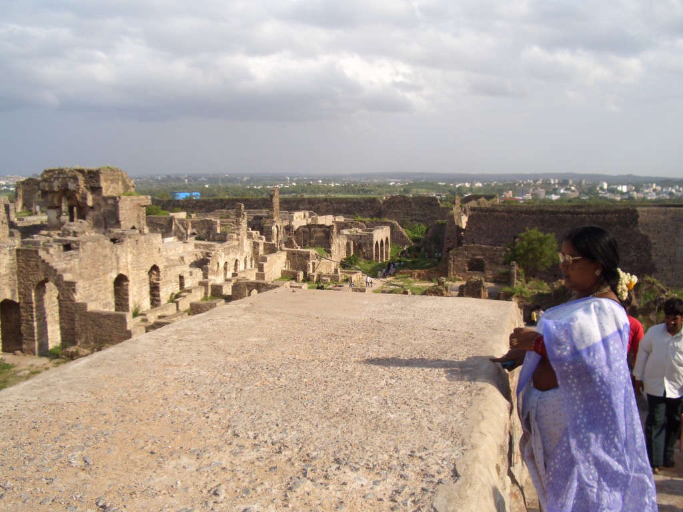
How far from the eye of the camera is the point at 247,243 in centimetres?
2311

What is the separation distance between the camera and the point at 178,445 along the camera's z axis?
2664mm

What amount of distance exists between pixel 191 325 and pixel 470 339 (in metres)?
2.44

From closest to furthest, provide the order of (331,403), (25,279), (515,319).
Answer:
(331,403) < (515,319) < (25,279)

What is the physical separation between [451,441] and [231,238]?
21546 millimetres

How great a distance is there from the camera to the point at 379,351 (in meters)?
3.97

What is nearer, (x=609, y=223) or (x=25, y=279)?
(x=25, y=279)

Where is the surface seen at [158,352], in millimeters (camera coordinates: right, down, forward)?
(-1394, 734, 4035)

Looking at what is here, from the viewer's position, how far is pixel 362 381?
11.1 feet

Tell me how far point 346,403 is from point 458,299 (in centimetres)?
315

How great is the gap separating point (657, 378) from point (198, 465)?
3.86m

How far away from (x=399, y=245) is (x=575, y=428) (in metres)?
33.3

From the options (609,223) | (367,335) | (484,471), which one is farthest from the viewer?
(609,223)

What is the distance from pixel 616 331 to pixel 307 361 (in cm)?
206

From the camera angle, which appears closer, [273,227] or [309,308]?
[309,308]

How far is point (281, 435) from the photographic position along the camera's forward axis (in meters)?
2.74

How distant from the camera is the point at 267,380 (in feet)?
11.3

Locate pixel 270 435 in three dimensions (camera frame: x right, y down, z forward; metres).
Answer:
(-0.37, 0.93, 2.74)

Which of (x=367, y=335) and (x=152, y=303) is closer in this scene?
(x=367, y=335)

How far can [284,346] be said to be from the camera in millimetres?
4117

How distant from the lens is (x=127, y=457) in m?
2.55

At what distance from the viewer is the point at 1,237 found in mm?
19469

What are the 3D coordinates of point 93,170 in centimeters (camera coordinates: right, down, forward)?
(-914, -316, 1956)
